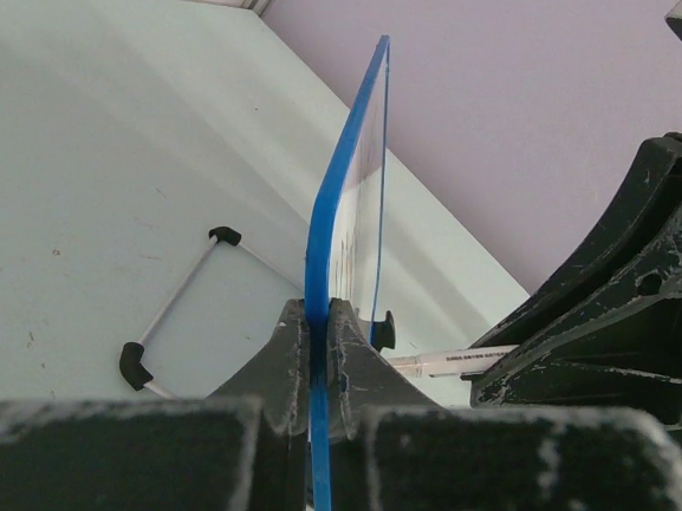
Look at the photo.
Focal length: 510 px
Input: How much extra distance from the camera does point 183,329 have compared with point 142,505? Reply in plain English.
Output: The extra depth of point 183,329 over point 142,505 is 11.2 inches.
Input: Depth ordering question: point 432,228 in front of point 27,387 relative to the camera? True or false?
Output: False
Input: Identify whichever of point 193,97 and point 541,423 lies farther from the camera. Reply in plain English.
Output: Comparing point 541,423 and point 193,97, the more distant object is point 193,97.
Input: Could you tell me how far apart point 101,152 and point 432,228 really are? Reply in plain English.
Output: The direct distance between point 101,152 and point 432,228 works out to 18.0 inches.
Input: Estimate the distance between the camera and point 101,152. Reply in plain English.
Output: The depth at point 101,152 is 14.4 inches.
